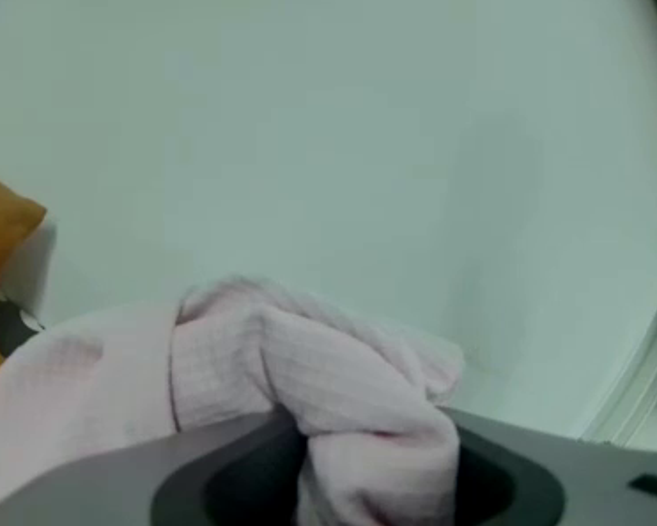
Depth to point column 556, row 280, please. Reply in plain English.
Around 44.6 centimetres.
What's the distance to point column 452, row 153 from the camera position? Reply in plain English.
Approximately 33.3 centimetres.
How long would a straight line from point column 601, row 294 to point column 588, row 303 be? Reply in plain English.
About 7.7 centimetres, straight-line.
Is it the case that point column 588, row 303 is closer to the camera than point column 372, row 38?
nope
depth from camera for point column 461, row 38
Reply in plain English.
About 29.7 centimetres.
